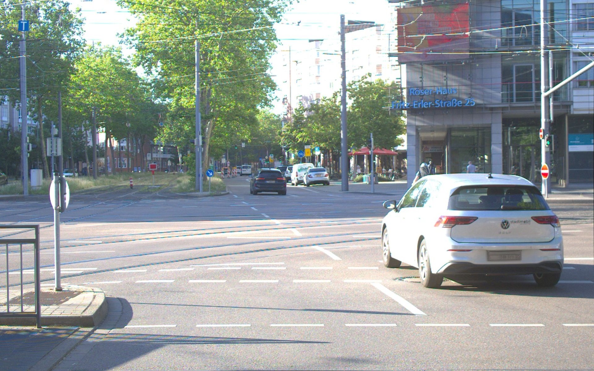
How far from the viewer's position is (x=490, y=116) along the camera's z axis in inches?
2478

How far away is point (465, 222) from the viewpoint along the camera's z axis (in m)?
12.6

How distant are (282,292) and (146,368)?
5012mm

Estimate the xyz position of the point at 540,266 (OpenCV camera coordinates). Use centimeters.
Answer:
(289, 99, 1247)

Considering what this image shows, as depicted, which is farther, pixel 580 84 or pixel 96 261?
pixel 580 84

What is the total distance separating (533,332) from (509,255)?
259cm

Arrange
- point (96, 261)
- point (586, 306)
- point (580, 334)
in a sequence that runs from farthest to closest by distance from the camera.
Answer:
point (96, 261) > point (586, 306) > point (580, 334)

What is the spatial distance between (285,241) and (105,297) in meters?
10.8

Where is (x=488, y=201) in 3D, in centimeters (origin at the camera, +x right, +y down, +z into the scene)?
(231, 24, 1267)

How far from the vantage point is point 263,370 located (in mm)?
8130

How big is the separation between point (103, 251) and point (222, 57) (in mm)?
48618

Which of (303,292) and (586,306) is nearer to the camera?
(586,306)

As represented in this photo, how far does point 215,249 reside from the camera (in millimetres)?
20118

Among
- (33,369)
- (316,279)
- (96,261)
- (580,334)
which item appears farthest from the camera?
(96,261)

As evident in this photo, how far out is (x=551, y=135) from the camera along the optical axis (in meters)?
58.0

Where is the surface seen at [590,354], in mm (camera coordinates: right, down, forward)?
(2415, 1402, 8671)

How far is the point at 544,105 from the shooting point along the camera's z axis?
62066mm

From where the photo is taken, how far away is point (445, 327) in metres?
10.3

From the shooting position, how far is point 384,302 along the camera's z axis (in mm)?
12179

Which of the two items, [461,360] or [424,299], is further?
[424,299]

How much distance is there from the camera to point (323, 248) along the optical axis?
2030 centimetres

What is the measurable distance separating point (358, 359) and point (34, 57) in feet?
184

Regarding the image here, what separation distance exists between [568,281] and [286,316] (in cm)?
397
